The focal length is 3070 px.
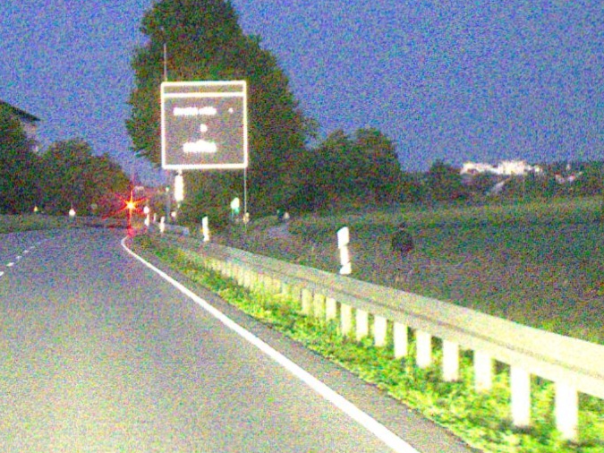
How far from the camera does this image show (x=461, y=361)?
1102 inches

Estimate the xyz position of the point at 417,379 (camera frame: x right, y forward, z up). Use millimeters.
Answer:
(1011, 27063, -1329)

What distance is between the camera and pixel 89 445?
63.7ft

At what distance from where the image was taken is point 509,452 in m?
19.3

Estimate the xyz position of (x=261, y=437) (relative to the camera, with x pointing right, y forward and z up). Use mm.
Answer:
(-266, 20207, -1376)

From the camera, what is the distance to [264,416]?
871 inches

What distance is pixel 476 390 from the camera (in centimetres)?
2504

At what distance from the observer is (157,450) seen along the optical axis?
62.4 ft

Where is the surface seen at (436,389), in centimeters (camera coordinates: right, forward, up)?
(112, 2572, -136)

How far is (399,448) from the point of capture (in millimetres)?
19414

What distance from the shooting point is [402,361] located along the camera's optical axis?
96.8 ft

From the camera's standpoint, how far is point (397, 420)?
21.7 meters
